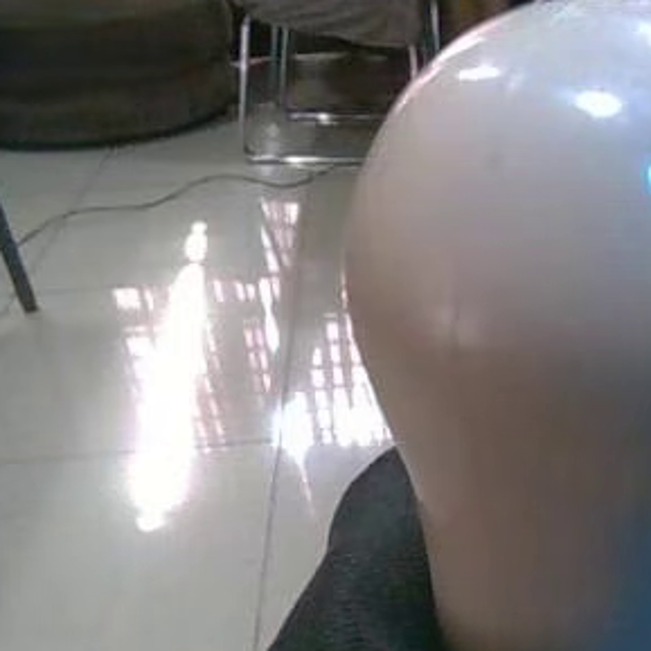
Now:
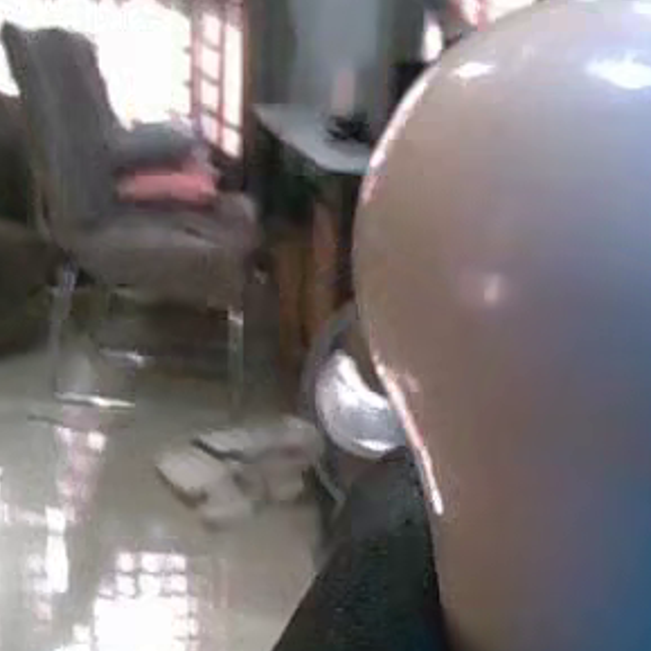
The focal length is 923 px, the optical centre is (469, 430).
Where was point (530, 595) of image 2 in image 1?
on the gripper
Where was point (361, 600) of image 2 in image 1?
on the gripper
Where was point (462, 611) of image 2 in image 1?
on the gripper
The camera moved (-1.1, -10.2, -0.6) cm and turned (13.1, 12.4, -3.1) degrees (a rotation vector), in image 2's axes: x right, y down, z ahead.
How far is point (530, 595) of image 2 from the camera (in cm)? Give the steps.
Match in image 1: it moves with the camera, so can't triangulate
Depth by eye ≈ 5.9 cm
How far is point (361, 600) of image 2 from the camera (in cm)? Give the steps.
Match in image 1: it moves with the camera, so can't triangulate
Depth by eye ≈ 6.7 cm
